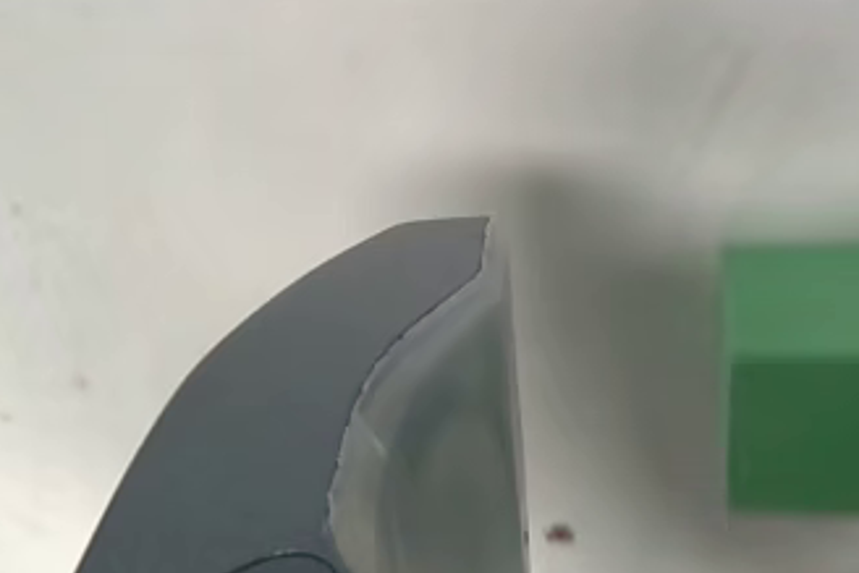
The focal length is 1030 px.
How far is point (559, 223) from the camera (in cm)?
21.5
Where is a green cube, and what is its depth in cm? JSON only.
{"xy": [839, 372], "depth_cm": 18.1}
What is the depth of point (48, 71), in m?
0.21
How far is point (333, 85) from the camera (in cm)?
20.4
